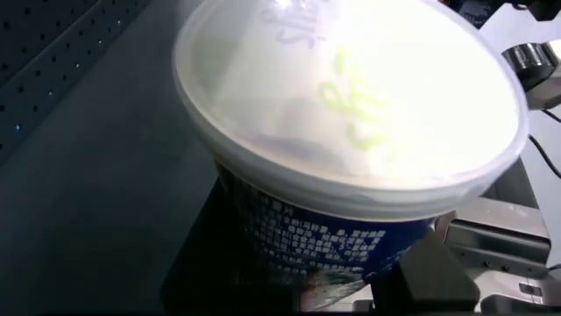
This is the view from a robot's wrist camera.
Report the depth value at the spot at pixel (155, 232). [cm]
24.8 cm.
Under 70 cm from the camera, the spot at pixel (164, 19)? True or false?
True.
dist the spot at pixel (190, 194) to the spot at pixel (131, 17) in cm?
31.0 cm.
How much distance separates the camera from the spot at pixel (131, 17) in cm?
41.7 cm.
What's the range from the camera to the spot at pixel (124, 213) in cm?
25.5 cm.
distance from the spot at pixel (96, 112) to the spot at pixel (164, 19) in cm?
21.0 cm.
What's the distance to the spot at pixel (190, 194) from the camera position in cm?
27.2 cm.
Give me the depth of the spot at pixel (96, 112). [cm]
31.9 cm.
